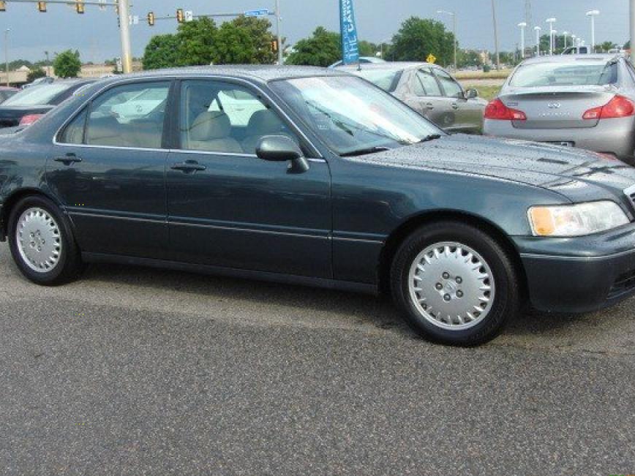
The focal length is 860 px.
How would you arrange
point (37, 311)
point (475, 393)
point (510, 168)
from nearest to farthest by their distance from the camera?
point (475, 393)
point (510, 168)
point (37, 311)

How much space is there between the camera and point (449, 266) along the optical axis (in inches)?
175

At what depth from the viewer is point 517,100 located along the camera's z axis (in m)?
9.15

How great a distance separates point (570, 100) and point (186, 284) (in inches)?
192

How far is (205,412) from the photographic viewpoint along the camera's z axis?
3808mm

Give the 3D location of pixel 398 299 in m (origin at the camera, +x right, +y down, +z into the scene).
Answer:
(0.44, 0.33, 4.64)

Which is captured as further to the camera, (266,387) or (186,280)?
(186,280)

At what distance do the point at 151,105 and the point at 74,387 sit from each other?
85.4 inches

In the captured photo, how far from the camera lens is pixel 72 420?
3765 millimetres

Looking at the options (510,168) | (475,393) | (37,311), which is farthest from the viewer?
(37,311)

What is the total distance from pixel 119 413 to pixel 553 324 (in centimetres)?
246

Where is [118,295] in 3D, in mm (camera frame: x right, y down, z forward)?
(-1366, 391, 5842)

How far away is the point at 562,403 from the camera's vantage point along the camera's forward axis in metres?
3.76

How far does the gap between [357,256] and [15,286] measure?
9.18 ft

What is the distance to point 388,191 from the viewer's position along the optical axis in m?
4.60

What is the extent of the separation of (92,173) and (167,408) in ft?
7.64

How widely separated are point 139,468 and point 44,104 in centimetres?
1065

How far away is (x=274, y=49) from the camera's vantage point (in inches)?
2064

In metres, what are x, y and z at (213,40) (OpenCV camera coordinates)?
(-8.16, -15.58, 67.15)

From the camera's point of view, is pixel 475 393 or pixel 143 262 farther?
pixel 143 262

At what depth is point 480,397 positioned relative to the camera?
12.7 feet

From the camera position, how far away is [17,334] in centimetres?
504

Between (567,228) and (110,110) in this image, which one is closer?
(567,228)
